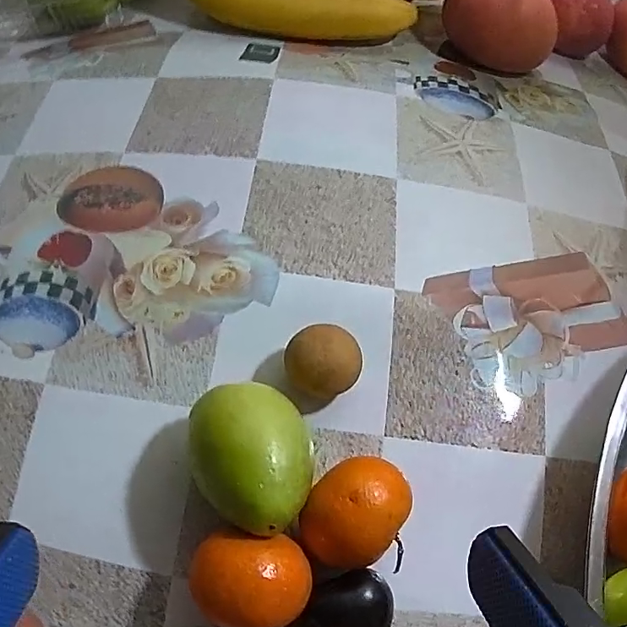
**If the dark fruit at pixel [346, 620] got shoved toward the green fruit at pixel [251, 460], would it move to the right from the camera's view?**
No.

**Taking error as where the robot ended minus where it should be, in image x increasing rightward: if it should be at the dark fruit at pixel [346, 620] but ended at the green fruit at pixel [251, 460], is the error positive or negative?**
Negative.

